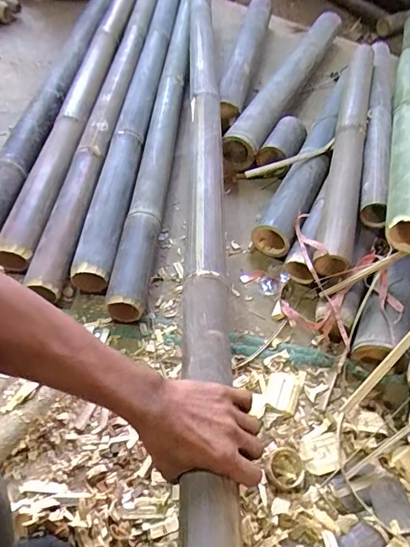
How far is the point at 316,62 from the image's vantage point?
3.541 feet

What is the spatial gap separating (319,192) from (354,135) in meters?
0.13

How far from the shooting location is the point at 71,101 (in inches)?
34.57

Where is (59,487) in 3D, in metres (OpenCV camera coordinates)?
(-0.176, 0.259, 0.502)

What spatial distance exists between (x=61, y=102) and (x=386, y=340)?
0.79 m

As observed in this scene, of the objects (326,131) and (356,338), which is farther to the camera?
(326,131)

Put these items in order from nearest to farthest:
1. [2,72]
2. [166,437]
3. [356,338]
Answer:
[166,437] → [356,338] → [2,72]

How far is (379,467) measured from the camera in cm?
53.7

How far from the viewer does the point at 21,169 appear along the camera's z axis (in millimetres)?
747

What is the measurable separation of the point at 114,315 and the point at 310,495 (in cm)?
36.6

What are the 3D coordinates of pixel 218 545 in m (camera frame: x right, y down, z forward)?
(0.013, 0.253, 0.386)

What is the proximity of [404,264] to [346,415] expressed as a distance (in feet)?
0.86

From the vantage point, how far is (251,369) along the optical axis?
24.01 inches

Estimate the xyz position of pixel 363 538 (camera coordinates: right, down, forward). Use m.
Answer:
(0.188, 0.312, 0.489)

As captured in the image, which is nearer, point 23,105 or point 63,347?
point 63,347

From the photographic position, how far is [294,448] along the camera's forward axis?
0.55 metres

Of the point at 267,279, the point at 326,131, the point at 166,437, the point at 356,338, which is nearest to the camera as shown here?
the point at 166,437

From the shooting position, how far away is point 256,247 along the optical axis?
747 millimetres

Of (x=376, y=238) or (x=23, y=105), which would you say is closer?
(x=376, y=238)

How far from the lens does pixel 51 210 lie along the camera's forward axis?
2.296 feet

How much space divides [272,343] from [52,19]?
1.20 meters

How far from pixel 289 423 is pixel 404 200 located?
0.35 m

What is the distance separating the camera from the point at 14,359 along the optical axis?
355 mm
